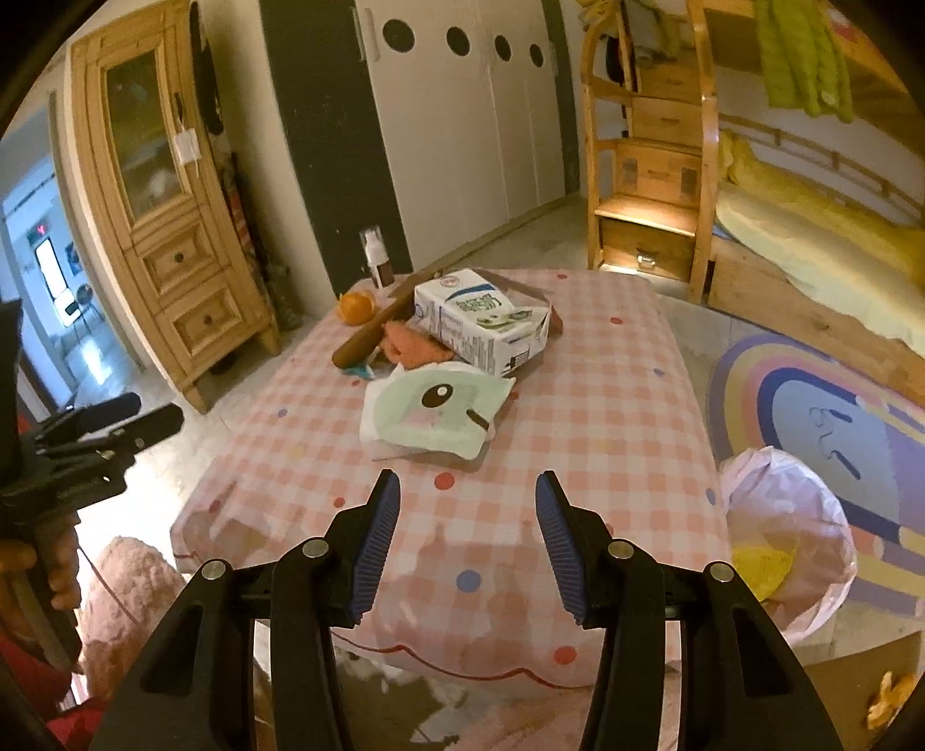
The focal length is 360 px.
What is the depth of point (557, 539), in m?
0.094
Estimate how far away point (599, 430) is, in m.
0.261
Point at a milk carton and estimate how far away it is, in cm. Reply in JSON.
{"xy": [483, 321], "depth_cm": 26.5}
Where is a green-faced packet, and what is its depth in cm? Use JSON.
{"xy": [434, 413], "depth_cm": 24.2}
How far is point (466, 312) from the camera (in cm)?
27.5
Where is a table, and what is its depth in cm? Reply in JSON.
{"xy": [607, 404], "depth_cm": 28.0}
